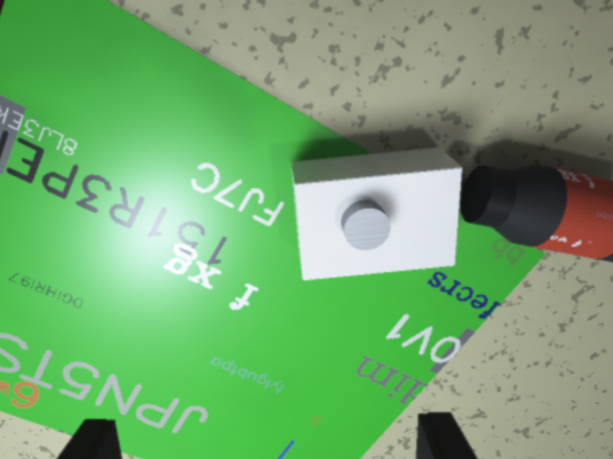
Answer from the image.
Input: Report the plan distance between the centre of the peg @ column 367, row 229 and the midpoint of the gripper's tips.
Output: Approximately 49 mm.
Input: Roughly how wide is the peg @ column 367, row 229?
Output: Approximately 22 mm.
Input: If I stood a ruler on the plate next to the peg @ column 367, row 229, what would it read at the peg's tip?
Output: Approximately 10 mm.
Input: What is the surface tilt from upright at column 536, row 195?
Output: Approximately 50°.
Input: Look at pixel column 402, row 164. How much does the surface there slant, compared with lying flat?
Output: Approximately 90°.
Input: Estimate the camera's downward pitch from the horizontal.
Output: Approximately 64°.
